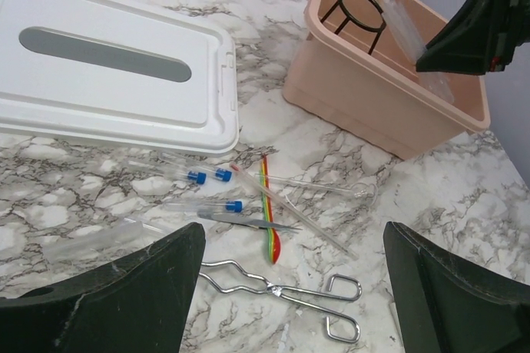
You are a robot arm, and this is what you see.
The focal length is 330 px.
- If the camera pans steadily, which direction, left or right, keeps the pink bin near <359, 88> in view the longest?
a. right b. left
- a. right
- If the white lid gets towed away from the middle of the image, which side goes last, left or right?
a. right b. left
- a. right
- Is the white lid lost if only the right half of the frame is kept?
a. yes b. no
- a. yes
